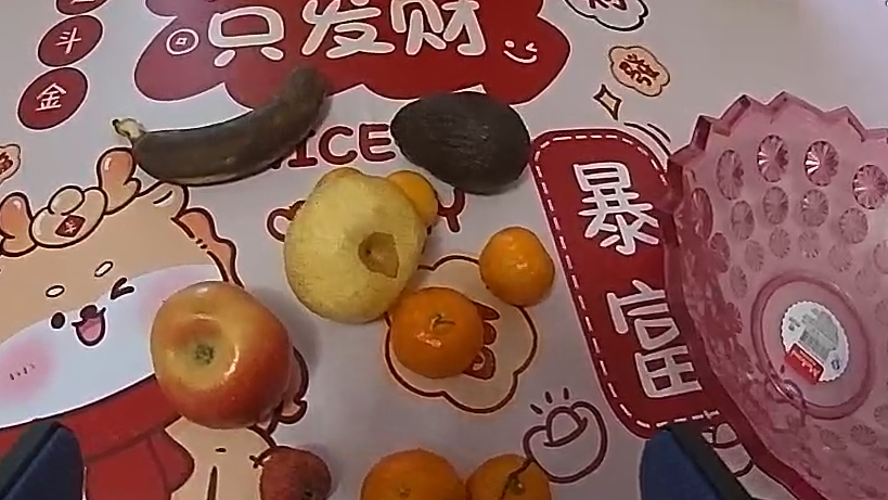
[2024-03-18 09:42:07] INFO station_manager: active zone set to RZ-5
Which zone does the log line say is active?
RZ-5
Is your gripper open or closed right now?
It's open.
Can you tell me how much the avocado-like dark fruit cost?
No, I can't tell its price.
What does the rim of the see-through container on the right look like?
Its rim is jagged, with a zigzag of pointed and stepped edges.
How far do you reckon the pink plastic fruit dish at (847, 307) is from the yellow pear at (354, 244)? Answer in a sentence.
That's roughly 318 millimetres.
